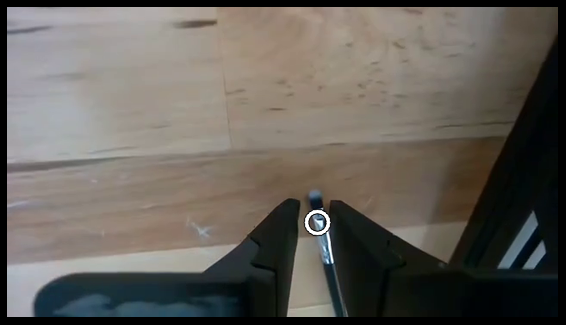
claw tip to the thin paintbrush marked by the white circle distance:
0.008 m
